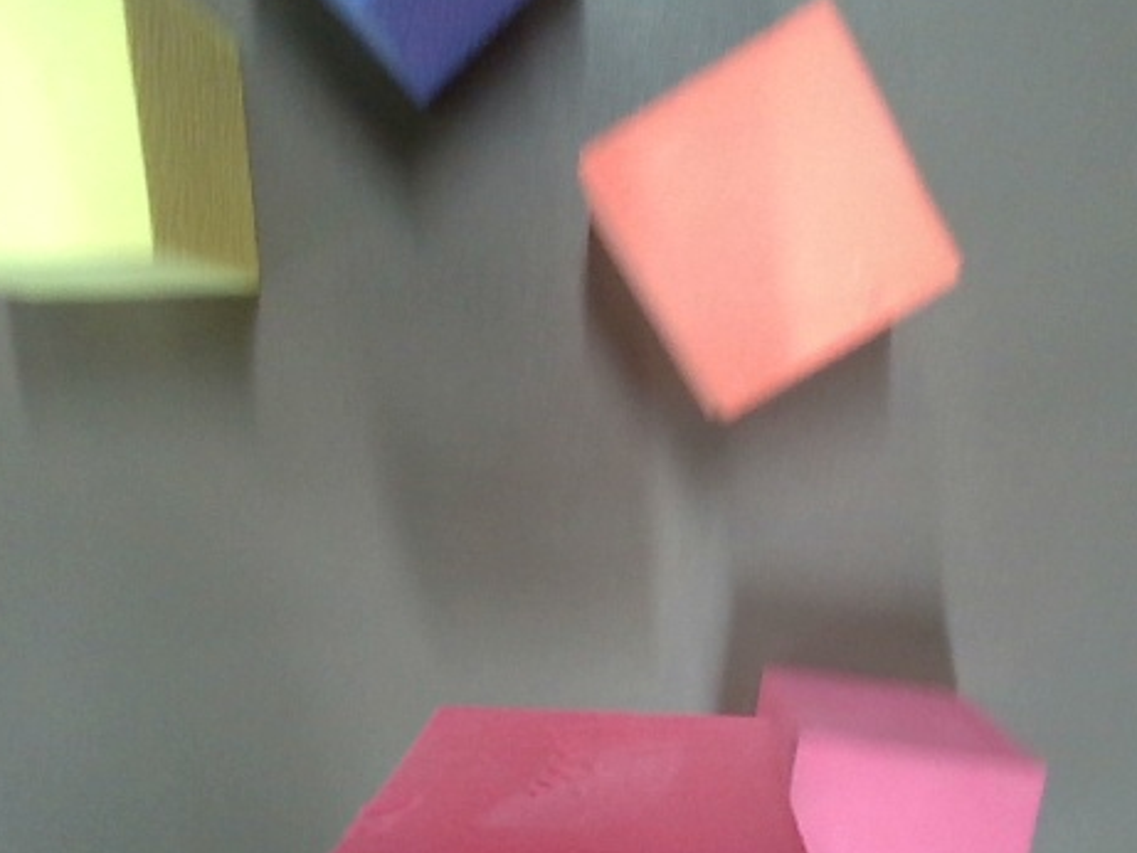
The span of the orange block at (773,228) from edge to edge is 0.063 m.
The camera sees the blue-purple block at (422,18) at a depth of 0.213 m.
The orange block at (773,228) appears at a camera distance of 0.199 m.
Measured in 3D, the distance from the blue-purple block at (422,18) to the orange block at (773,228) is 0.094 m.
